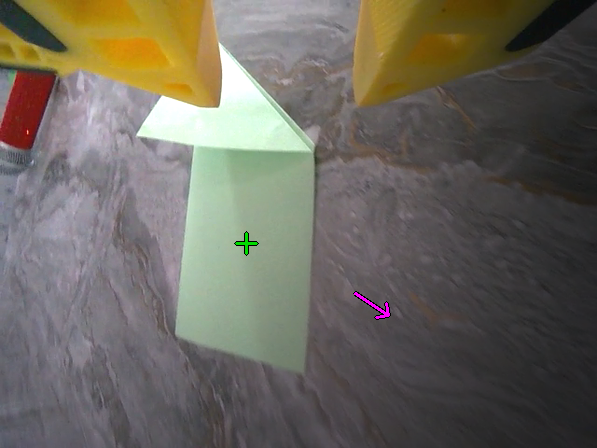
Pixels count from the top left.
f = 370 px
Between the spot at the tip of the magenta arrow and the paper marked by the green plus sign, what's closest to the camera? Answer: The spot at the tip of the magenta arrow
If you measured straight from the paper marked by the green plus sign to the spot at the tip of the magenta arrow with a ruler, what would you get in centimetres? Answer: 8.7 cm
